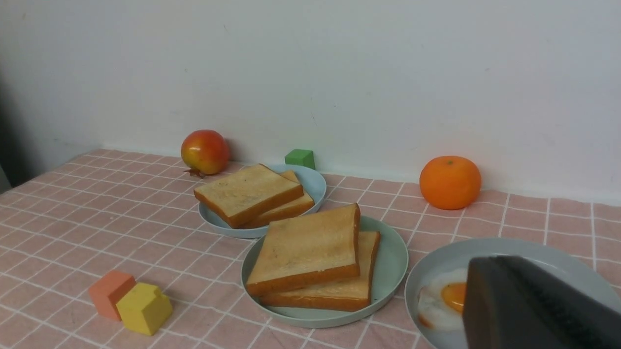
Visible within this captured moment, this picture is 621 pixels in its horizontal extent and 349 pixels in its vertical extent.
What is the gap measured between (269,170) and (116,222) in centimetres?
24.4

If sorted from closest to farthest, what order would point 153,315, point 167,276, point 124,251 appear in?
point 153,315
point 167,276
point 124,251

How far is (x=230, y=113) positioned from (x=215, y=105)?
0.031m

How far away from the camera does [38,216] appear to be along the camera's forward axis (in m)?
0.740

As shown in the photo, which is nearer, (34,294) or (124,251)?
(34,294)

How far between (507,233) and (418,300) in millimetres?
162

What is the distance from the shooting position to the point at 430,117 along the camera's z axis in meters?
0.601

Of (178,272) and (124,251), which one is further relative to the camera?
(124,251)

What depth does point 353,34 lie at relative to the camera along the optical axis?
59.3 centimetres

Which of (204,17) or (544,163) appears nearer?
(544,163)

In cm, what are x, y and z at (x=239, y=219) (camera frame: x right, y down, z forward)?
(-9.3, 5.9, 58.2)

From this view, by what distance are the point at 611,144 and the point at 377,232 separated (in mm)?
290

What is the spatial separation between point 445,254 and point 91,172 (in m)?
0.704

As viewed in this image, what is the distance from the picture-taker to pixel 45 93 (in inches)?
39.16

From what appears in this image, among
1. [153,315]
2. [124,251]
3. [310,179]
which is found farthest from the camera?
[310,179]

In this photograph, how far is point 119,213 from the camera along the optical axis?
0.710 meters

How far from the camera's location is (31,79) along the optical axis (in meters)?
0.992

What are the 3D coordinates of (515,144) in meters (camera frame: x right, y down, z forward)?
(0.261, -0.038, 0.567)

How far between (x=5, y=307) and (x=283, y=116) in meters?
0.444

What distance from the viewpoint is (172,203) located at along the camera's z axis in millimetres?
712

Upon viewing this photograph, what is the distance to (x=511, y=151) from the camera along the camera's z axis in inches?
22.57

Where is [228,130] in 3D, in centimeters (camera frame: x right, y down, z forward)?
(-14.4, -7.8, 79.0)

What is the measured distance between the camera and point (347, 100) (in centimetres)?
64.8
